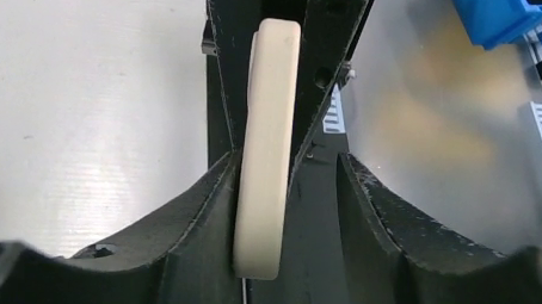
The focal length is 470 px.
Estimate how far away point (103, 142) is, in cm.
45.0
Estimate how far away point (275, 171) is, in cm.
12.4
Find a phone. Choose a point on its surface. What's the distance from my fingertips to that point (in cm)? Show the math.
Where the fingertips would meet: at (290, 162), depth ≈ 14.9 cm
Phone: at (265, 149), depth ≈ 12.5 cm
Ahead = object depth − fingertip depth = 12.5 − 14.9 = -2.4 cm
Right of the fingertips ≈ -0.6 cm
Down from the fingertips ≈ -0.6 cm
Straight-line distance = √(ahead² + right² + down²) = √((-2.4)² + (-0.6)² + (-0.6)²) = 2.5 cm
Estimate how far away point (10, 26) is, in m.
0.460
